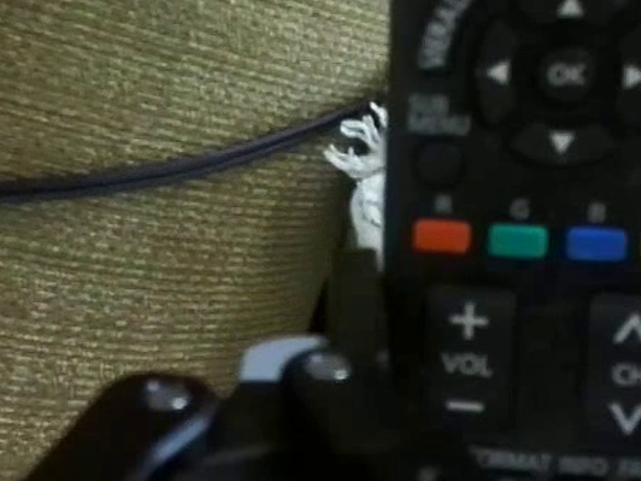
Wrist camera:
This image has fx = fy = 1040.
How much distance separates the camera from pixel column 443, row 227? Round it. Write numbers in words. Six inches.
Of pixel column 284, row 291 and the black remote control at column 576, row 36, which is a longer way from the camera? Pixel column 284, row 291.
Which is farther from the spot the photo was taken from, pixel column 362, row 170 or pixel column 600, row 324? Pixel column 362, row 170.
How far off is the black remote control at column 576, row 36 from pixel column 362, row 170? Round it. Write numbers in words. Eight inches.
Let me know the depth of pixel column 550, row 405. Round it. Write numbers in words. Six inches.
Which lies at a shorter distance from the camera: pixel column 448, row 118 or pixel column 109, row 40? Pixel column 448, row 118.
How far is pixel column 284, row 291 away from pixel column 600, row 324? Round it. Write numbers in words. Ten inches.
